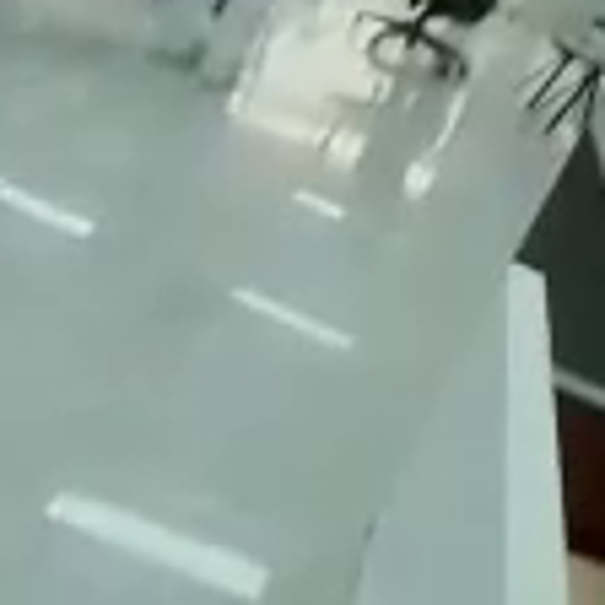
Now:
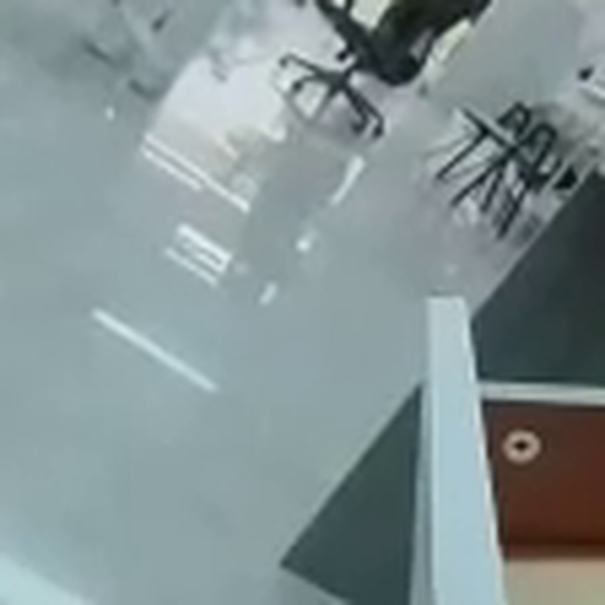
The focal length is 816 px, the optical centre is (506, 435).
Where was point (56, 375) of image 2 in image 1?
[149, 385]
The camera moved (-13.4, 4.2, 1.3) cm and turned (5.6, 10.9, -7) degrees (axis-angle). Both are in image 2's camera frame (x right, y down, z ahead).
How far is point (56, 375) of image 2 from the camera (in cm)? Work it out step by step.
Match in image 1: (149, 385)
Lens distortion: too large to triangulate
Estimated depth ≈ 112.6 cm
